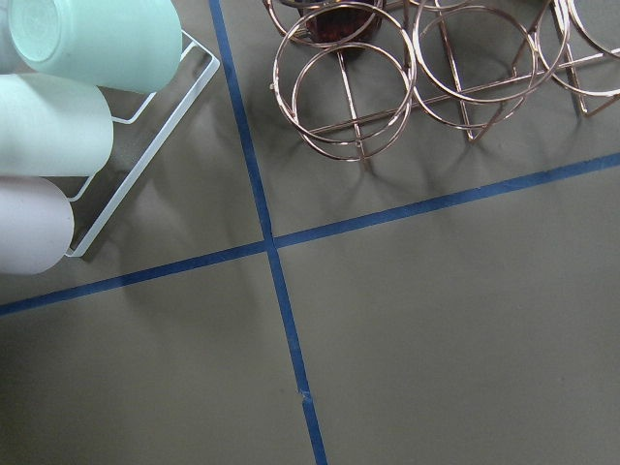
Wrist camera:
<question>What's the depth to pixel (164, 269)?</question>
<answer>Roughly 416 mm.</answer>
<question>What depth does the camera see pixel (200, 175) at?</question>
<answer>Roughly 411 mm.</answer>
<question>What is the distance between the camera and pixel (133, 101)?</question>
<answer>Roughly 420 mm.</answer>
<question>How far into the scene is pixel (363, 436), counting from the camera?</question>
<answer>Roughly 384 mm.</answer>
